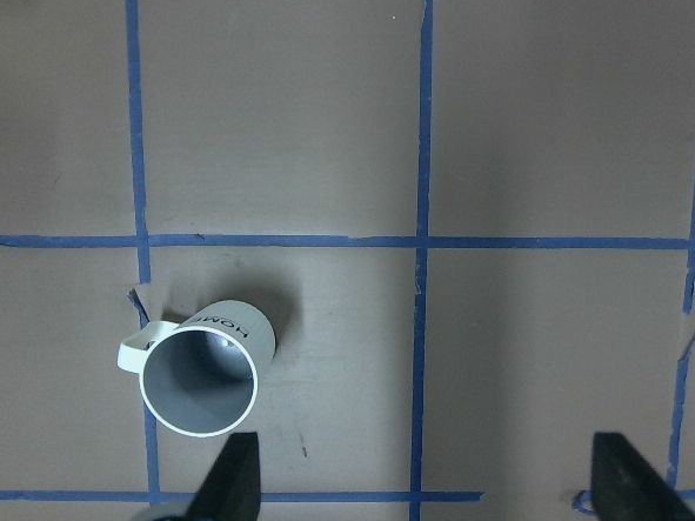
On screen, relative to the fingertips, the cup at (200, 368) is higher.
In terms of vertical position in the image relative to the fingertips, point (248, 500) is further down.
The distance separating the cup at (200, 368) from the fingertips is 36.2 centimeters.
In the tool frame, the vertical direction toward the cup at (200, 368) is down.
